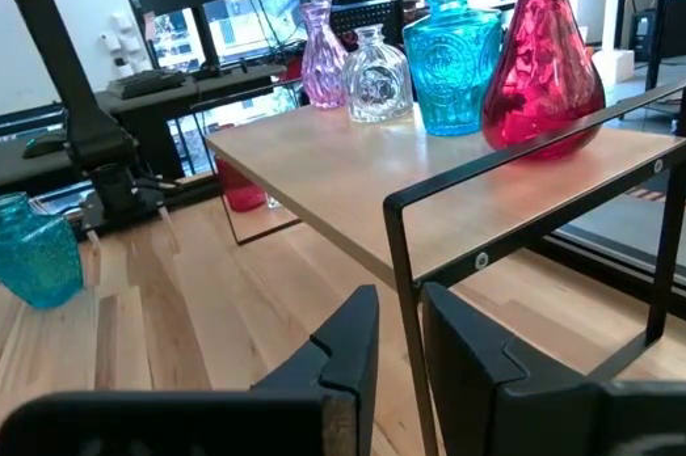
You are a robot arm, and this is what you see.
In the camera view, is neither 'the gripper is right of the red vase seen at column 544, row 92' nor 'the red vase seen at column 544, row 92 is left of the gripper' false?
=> no
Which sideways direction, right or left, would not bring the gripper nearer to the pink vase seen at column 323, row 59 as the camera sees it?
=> right
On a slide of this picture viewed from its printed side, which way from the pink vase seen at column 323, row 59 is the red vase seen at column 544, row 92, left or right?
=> right
